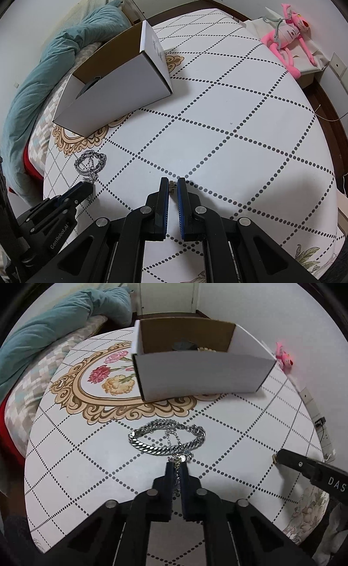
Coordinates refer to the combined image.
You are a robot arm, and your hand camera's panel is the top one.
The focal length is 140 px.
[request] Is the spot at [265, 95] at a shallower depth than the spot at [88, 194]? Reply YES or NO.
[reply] YES
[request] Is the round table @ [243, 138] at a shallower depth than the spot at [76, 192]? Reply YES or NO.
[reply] YES
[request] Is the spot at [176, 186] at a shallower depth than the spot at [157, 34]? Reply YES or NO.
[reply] YES
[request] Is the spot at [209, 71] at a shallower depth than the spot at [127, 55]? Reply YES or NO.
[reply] YES
